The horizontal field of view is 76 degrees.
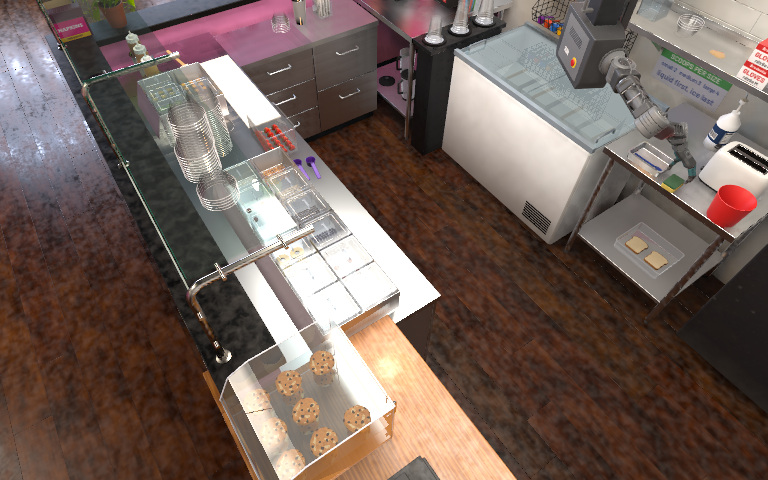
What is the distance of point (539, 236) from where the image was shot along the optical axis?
131.62 inches

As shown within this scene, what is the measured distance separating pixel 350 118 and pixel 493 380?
2286 millimetres

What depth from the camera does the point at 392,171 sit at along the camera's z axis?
3.714m

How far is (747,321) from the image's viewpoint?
2429 mm

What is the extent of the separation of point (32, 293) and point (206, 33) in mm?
1959

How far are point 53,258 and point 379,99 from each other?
2716 mm

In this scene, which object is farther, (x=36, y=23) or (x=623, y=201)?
(x=36, y=23)

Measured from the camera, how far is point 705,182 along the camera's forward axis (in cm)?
238.4

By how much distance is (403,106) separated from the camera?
12.638ft

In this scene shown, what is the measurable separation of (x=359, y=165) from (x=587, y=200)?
1.641 m

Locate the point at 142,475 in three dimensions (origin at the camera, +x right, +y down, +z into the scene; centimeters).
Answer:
(-117.5, 114.6, 239.0)

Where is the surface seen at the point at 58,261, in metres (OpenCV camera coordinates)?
(-2.097, 0.139, 3.165)

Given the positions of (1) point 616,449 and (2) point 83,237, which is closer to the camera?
(1) point 616,449

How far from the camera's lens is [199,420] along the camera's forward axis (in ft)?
8.384

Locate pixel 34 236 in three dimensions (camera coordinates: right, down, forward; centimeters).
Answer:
(-233.9, -2.3, 328.8)

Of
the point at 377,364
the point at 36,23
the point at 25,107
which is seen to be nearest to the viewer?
the point at 377,364

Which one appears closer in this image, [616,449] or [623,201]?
[616,449]

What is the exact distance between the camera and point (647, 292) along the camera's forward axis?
2821mm

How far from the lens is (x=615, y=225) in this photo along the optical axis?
3.125 m

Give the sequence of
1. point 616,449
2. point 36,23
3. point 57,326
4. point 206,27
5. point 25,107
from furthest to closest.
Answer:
point 36,23, point 25,107, point 206,27, point 57,326, point 616,449

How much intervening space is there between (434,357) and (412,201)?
1.201 meters

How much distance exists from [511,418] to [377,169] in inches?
78.69

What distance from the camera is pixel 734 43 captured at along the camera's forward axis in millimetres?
2455
